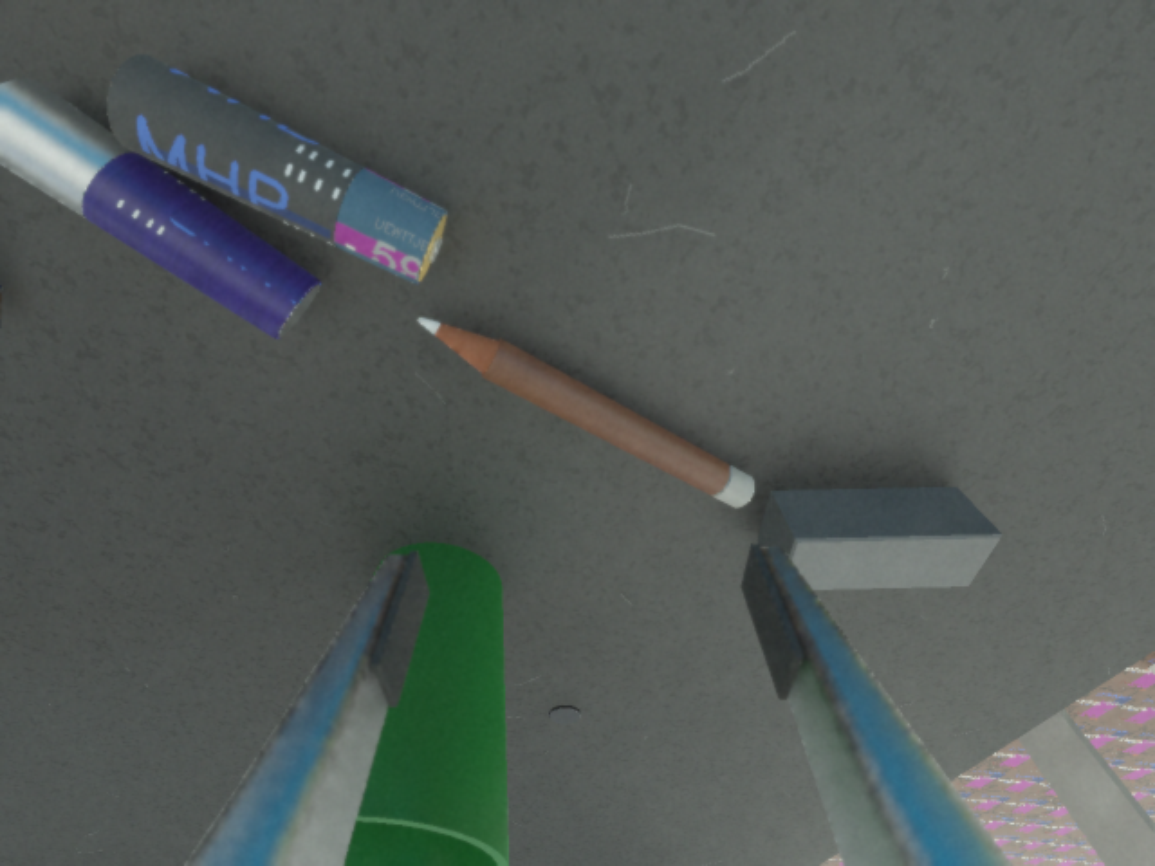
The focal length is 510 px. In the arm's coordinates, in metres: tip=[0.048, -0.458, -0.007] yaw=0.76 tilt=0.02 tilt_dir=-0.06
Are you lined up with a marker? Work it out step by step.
Marker: pixel (596, 414)
Going straight down, the gripper lands at: (578, 425)
Offset right in the image: about 0.006 m
Offset up in the image: about 0.006 m
Image right, in the arm's axes = (cos(yaw), sin(yaw)) = (cos(0.76), sin(0.76)) = (0.725, 0.689)
Image up, in the arm's axes = (-sin(yaw), cos(yaw)) = (-0.689, 0.725)
Move = offset right * image right + offset up * image up = 0.006 * (0.725, 0.689) + 0.006 * (-0.689, 0.725) = (0.000, 0.008) m
Target = tip + move = (0.048, -0.458) + (0.000, 0.008) = (0.048, -0.450) m
Length of the move = sqrt(0.000^2 + 0.008^2) = 0.008 m
Lined up (within 0.02 m)? 0.008 < 0.02, so yes
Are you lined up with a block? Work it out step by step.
Block: pixel (879, 536)
Going straight down, the gripper lands at: (578, 425)
Offset right in the image: about 0.106 m
Offset up in the image: about -0.041 m
Image right, in the arm's axes = (cos(yaw), sin(yaw)) = (cos(0.76), sin(0.76)) = (0.725, 0.689)
Image up, in the arm's axes = (-sin(yaw), cos(yaw)) = (-0.689, 0.725)
Move = offset right * image right + offset up * image up = 0.106 * (0.725, 0.689) + (-0.041) * (-0.689, 0.725) = (0.105, 0.043) m
Target = tip + move = (0.048, -0.458) + (0.105, 0.043) = (0.153, -0.415) m
Length of the move = sqrt(0.105^2 + 0.043^2) = 0.113 m
Lined up (within 0.02 m)? 0.113 >= 0.02, so no
